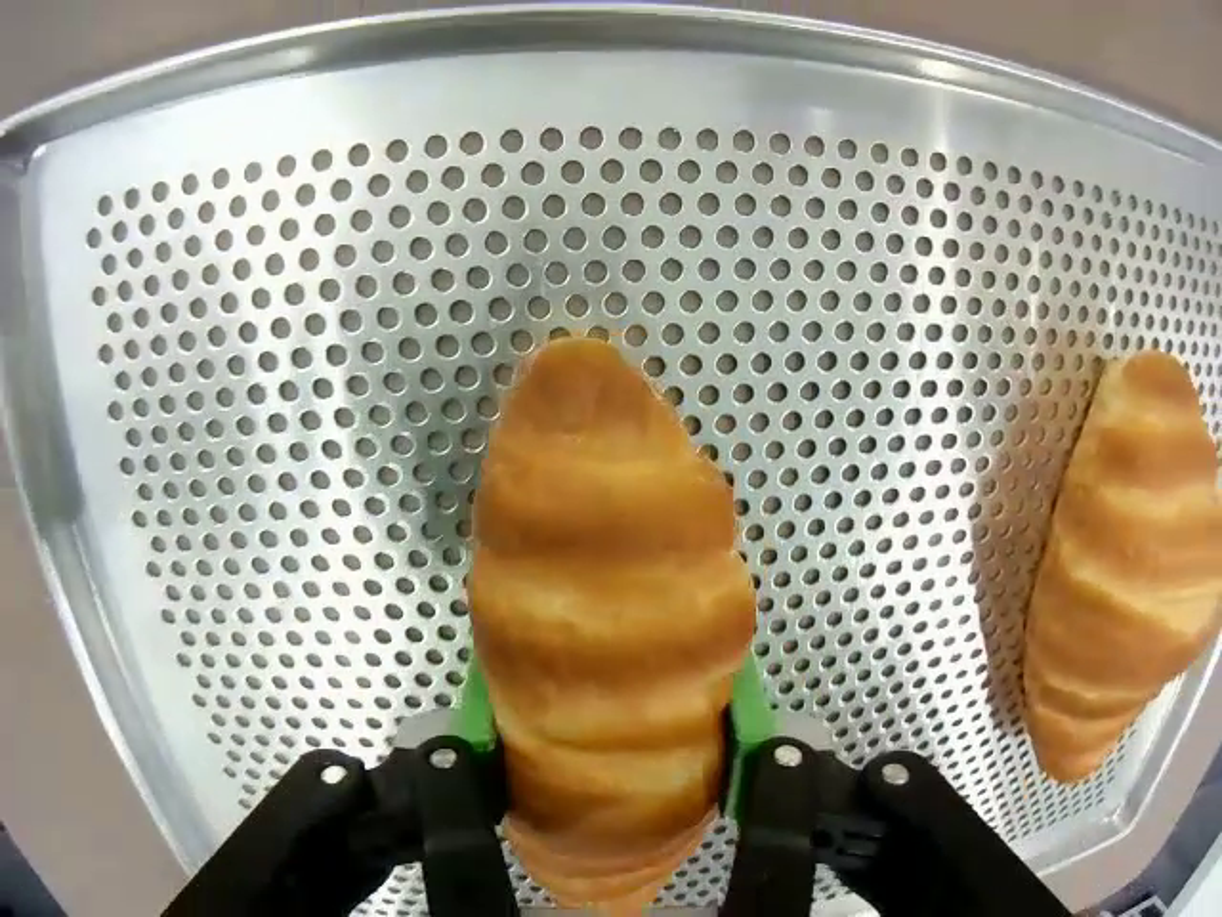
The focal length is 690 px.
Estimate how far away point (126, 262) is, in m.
0.125
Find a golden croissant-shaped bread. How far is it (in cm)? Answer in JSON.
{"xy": [613, 600], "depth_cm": 10.3}
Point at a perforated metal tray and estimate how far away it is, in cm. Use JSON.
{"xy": [291, 253], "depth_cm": 13.1}
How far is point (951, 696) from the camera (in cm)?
19.5
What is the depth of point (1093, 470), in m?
0.154
